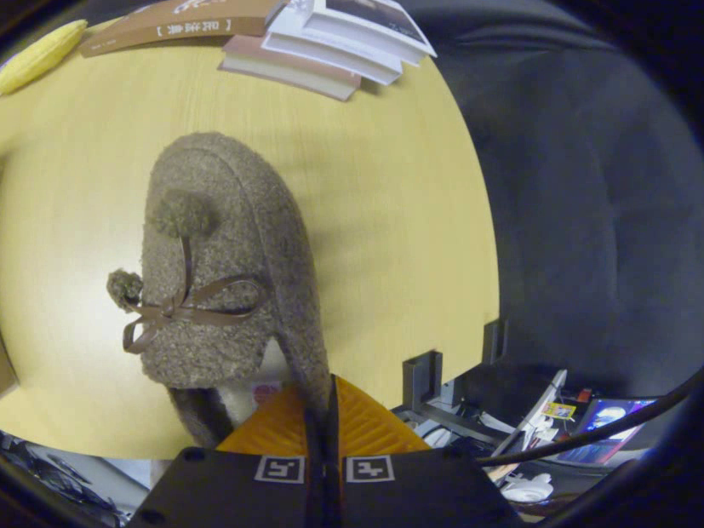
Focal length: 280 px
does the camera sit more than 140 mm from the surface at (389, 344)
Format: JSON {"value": true}
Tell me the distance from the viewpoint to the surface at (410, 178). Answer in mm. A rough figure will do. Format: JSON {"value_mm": 337}
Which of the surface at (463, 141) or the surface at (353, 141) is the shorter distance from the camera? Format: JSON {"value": "surface at (353, 141)"}
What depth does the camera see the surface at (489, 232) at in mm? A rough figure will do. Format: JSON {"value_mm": 415}
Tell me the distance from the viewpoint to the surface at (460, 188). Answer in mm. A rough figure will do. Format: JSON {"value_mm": 388}
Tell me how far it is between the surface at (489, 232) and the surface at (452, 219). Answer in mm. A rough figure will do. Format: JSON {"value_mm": 95}
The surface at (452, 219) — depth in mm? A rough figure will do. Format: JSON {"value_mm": 370}
